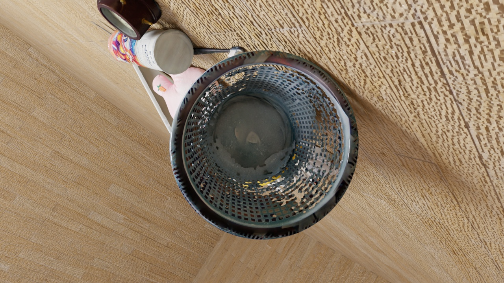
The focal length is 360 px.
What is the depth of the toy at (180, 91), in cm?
70.9
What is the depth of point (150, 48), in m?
0.618
